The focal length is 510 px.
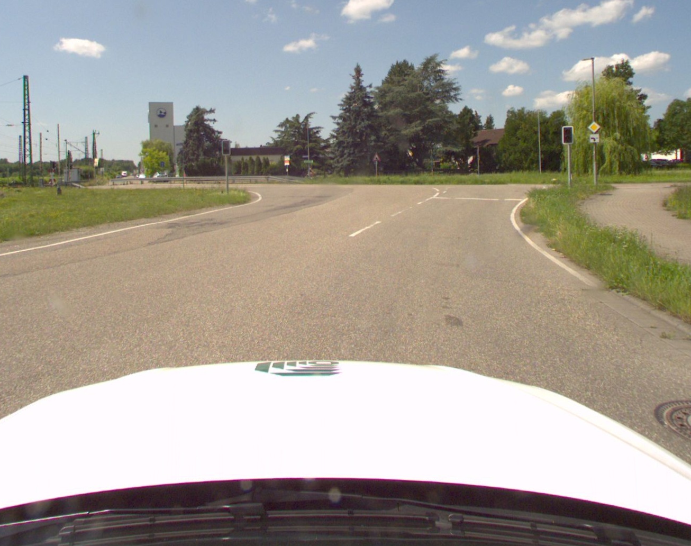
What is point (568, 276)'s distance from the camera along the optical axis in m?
7.55

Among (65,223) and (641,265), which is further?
(65,223)

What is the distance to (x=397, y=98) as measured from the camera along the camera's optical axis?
68.5 m

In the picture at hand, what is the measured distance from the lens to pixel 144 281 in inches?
264

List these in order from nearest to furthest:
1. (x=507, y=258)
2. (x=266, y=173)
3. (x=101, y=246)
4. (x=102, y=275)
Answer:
(x=102, y=275) → (x=507, y=258) → (x=101, y=246) → (x=266, y=173)

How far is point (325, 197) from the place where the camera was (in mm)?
23351

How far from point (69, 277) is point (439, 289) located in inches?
194

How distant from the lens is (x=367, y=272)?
24.7 ft

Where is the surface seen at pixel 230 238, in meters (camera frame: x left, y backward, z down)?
(2.41, -10.63, -0.71)

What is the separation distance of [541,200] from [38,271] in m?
13.9

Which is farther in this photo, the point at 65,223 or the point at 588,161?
the point at 588,161

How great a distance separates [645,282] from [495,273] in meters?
1.87

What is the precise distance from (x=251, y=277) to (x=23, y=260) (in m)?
4.00

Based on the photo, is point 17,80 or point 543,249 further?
point 17,80

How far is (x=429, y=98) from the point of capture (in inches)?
2926

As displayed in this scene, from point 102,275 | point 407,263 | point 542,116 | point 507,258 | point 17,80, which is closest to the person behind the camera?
point 102,275

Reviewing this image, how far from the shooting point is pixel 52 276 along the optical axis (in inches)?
270

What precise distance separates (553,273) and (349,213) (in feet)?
29.0

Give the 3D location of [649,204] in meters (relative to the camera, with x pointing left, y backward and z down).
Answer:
(-10.61, -19.20, -2.51)

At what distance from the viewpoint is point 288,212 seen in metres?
16.2

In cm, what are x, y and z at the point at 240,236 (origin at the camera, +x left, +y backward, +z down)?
(227, -1089, -76)

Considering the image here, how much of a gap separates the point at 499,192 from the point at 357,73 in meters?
44.1

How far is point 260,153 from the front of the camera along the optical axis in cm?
7087
